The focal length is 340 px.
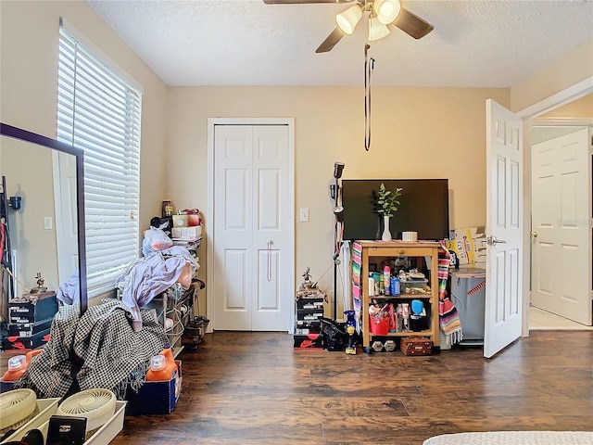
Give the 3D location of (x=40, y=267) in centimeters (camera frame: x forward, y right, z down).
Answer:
(170, -128, 22)

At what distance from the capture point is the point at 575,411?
6.53 feet

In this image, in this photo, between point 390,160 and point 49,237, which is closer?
point 49,237

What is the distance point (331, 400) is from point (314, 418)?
8.7 inches

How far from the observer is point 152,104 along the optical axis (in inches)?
121

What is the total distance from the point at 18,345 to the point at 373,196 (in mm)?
2703

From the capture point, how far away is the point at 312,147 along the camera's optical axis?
3412 millimetres

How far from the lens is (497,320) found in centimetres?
286

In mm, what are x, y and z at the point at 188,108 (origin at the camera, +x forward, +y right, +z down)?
(3426, -1085, -1150)

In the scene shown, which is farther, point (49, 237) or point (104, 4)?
point (104, 4)

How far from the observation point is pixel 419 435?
1770mm

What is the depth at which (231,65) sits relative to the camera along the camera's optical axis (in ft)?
9.64

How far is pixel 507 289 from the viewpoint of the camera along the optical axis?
298 centimetres

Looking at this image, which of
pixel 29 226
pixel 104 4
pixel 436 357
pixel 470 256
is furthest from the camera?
pixel 470 256

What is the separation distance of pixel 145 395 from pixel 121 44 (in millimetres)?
2429

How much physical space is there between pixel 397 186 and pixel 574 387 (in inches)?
76.0

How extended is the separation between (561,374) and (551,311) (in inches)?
72.7

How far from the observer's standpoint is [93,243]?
2258 millimetres

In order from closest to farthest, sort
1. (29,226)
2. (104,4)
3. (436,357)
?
(29,226), (104,4), (436,357)

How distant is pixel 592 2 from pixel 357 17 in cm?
149

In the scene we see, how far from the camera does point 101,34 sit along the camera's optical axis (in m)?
2.28

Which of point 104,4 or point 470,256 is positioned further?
point 470,256

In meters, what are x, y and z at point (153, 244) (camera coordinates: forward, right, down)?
(2.77, -1.16, 0.18)
